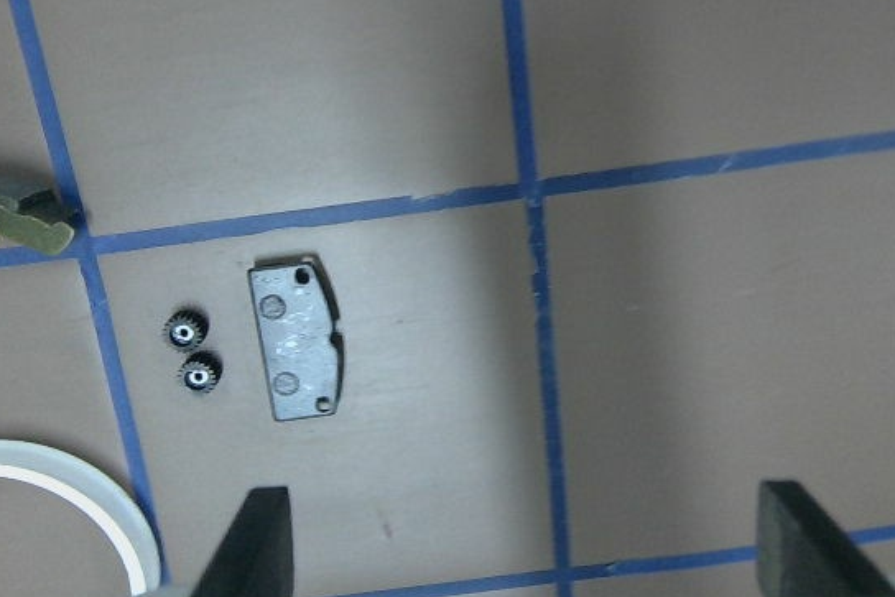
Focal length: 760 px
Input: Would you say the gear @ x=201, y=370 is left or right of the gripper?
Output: The answer is left.
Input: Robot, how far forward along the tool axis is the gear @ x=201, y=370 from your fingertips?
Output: 31.5cm in the pointing direction.
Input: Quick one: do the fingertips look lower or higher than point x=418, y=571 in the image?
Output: In the image, the fingertips appear higher than point x=418, y=571.
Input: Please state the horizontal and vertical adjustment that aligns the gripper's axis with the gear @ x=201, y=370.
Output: You'd move 17.6cm left and 6.8cm down.
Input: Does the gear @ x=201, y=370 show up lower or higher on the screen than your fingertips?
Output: In the picture, the gear @ x=201, y=370 appears higher than the fingertips.
